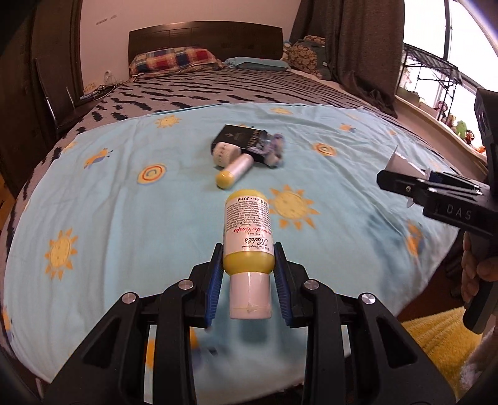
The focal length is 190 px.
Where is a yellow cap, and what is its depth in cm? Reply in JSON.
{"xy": [225, 179], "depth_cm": 22.5}
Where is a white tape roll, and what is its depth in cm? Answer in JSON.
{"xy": [225, 152], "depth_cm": 24.4}
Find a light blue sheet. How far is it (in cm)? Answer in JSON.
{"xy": [355, 236], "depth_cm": 18.5}
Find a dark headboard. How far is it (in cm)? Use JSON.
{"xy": [227, 38], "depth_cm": 128.7}
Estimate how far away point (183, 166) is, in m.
0.26
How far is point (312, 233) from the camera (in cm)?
18.9
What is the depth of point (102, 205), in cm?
19.3
